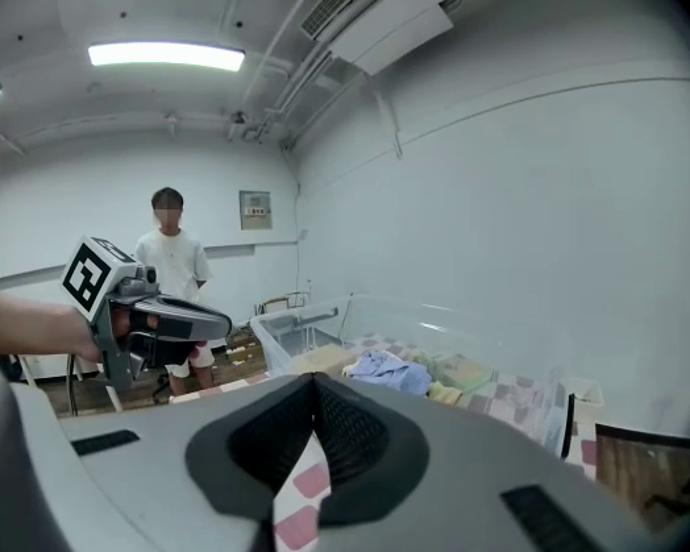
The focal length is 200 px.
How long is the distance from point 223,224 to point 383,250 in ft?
6.58

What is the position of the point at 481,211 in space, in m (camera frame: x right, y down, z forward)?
(0.942, -0.435, 1.224)

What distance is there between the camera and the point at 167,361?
0.564 feet

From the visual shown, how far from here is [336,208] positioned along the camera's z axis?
2.29 m

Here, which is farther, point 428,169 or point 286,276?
point 286,276

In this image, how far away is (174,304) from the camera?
19.8 cm

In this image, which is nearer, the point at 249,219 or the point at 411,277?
the point at 411,277

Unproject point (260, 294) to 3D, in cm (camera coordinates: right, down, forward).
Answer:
(-119.7, 26.4, 263.1)

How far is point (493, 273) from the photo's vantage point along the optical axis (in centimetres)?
122.5

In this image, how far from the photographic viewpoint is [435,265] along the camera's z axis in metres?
1.54

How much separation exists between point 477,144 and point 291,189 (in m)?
2.47

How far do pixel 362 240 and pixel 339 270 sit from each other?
0.52m

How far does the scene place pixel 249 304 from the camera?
2544 mm

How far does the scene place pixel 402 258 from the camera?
5.768 feet

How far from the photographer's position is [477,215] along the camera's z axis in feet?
4.10

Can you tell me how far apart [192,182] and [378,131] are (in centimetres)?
224.5

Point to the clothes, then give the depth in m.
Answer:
(390, 368), 0.410 m

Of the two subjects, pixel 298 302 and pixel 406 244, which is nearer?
pixel 406 244
